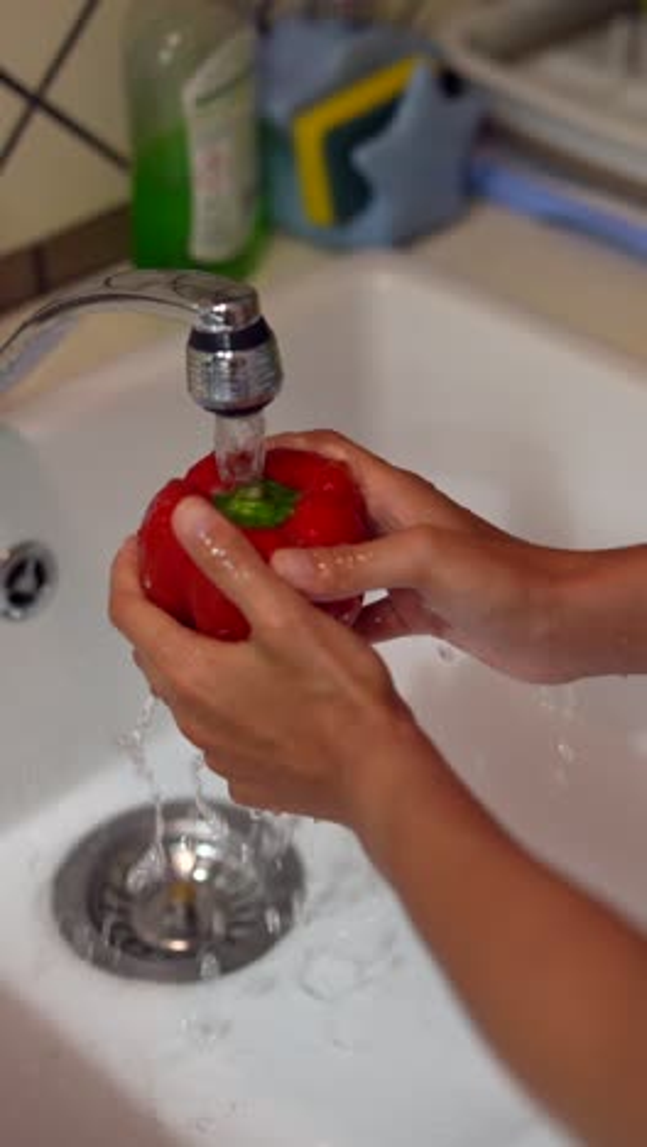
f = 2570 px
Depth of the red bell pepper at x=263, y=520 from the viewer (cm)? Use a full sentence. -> From the lens, the red bell pepper at x=263, y=520 is about 90.8 cm away.
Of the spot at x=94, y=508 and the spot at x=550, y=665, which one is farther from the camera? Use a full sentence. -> Of the two, the spot at x=550, y=665 and the spot at x=94, y=508, the farther is the spot at x=94, y=508.
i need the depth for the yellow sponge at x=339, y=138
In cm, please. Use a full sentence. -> The distance between the lens and the yellow sponge at x=339, y=138 is 122.4 cm.
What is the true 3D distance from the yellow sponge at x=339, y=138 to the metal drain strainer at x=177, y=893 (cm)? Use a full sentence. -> The 3D distance between the yellow sponge at x=339, y=138 and the metal drain strainer at x=177, y=893 comes to 36.7 cm.
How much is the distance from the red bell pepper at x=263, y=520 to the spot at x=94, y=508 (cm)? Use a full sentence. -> The 3D distance between the red bell pepper at x=263, y=520 and the spot at x=94, y=508 comes to 23.8 cm.
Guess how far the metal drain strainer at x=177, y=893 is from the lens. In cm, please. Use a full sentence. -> Looking through the camera, the metal drain strainer at x=177, y=893 is about 113.8 cm away.
